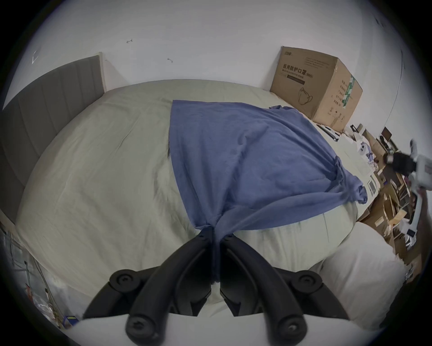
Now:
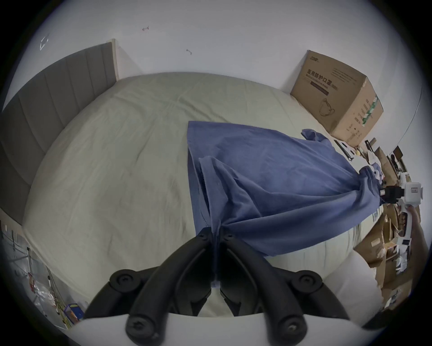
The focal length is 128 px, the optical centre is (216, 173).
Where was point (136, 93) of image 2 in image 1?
[122, 99]
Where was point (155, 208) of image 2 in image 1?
[134, 179]
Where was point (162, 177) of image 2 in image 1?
[143, 155]
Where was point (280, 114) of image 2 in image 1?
[257, 104]
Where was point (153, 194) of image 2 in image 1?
[134, 168]
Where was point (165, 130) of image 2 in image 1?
[148, 121]
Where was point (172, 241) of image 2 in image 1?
[148, 207]
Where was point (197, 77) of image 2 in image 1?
[178, 82]
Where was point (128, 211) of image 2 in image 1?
[109, 186]
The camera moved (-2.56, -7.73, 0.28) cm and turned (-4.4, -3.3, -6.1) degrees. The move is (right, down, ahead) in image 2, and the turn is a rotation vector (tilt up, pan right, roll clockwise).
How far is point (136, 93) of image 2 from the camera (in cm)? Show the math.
In image 1: (122, 99)
Lens distortion: too large to triangulate
Depth by eye ≈ 44.3 cm
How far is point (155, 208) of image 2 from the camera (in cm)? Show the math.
In image 1: (134, 179)
Lens distortion: too large to triangulate
Depth by eye ≈ 19.5 cm
